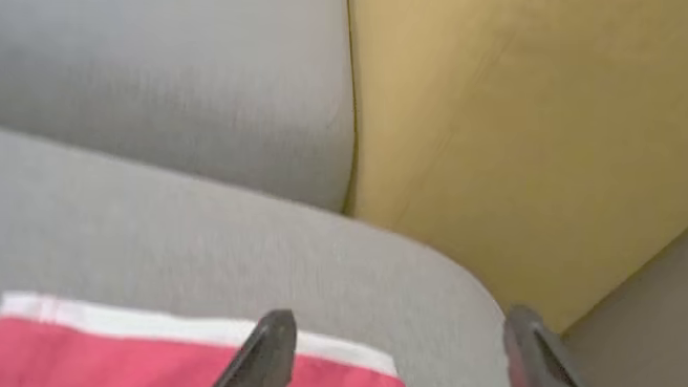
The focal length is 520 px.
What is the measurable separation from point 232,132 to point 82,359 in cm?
30.5

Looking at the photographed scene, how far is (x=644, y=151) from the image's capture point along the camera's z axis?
0.400 m

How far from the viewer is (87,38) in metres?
0.429

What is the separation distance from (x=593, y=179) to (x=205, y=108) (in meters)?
0.322

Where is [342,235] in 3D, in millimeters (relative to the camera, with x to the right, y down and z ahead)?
(-1, 29, 354)

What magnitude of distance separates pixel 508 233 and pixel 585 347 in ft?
0.762

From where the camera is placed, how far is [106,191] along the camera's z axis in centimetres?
29.7

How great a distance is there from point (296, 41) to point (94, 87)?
0.658ft

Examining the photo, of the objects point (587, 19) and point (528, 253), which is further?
point (528, 253)

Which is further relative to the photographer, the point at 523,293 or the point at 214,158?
the point at 523,293

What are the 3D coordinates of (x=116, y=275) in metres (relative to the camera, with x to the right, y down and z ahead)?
(-0.105, 0.039, 0.247)

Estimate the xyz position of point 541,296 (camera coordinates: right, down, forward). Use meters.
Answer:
(0.205, 0.105, 0.513)

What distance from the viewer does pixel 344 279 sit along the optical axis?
314 mm

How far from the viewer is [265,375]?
3.41 inches

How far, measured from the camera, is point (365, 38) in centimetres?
63.3

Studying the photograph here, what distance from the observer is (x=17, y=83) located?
0.413 metres

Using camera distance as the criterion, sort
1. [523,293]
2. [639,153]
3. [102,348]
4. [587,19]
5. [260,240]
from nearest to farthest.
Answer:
[102,348], [260,240], [587,19], [639,153], [523,293]

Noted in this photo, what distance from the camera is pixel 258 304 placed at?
0.267m

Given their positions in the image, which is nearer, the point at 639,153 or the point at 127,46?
the point at 639,153

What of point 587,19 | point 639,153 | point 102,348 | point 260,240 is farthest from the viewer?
point 639,153

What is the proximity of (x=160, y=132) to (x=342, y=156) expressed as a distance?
15.9 cm

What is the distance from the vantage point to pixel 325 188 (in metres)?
0.499

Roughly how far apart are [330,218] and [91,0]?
263 millimetres
